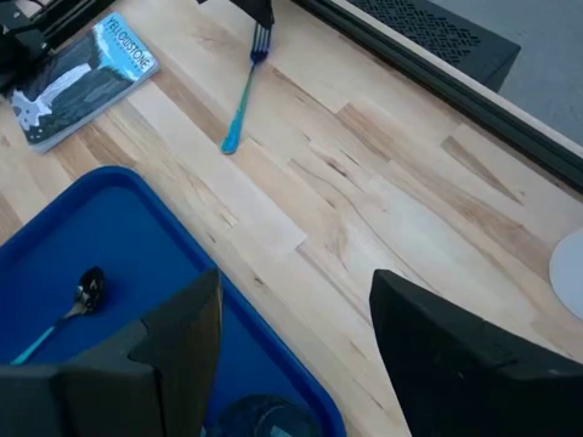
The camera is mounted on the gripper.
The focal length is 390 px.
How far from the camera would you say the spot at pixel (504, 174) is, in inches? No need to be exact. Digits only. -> 17
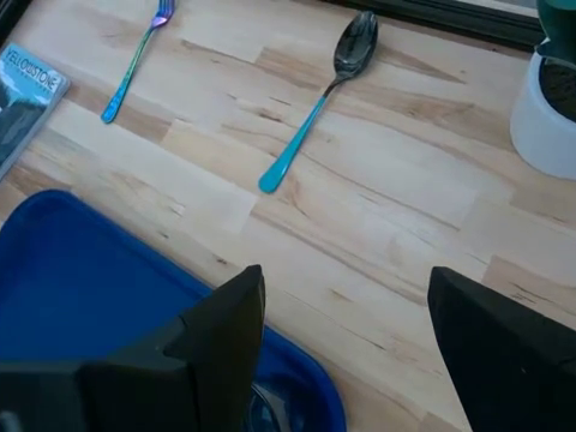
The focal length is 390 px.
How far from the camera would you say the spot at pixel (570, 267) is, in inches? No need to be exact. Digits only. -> 11
